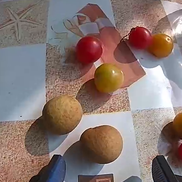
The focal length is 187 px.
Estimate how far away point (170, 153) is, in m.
0.139
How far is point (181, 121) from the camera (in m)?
0.133
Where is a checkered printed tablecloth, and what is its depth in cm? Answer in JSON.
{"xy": [10, 76], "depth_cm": 13.3}
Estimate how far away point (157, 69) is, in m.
0.158
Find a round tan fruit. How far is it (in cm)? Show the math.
Position in the image: (101, 144)
Endpoints: (85, 152), (120, 134)
Span in the image = sqrt((120 - 85)^2 + (152 - 134)^2) = 39 px
Real span: about 2.4 cm
Depth = focal length * real span / span in the image = 187 * 2.4 / 39 = 11.5 cm
